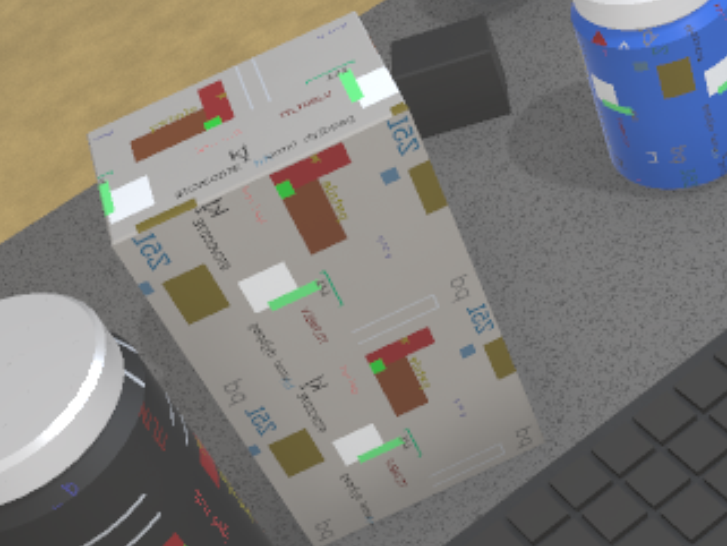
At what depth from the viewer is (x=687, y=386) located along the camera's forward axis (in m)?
0.480

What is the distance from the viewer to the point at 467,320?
0.458 m

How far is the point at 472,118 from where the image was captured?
25.61 inches

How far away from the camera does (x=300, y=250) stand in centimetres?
42.3

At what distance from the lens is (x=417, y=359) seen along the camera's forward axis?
46.3 cm

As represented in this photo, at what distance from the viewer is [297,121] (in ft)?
1.363

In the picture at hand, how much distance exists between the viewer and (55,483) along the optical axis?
0.385m

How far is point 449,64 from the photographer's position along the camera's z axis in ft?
2.067
